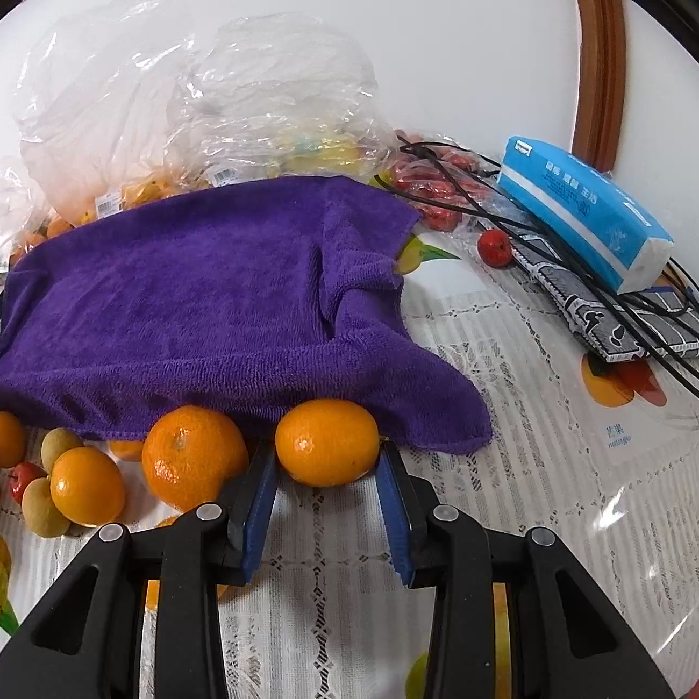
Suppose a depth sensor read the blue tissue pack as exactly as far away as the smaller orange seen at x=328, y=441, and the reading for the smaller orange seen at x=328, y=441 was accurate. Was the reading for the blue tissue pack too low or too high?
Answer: Too low
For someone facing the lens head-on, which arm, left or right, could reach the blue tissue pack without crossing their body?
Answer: Left
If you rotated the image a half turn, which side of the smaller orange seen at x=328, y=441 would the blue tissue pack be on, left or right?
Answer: Left
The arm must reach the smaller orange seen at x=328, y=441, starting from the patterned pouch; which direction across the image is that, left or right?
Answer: Left
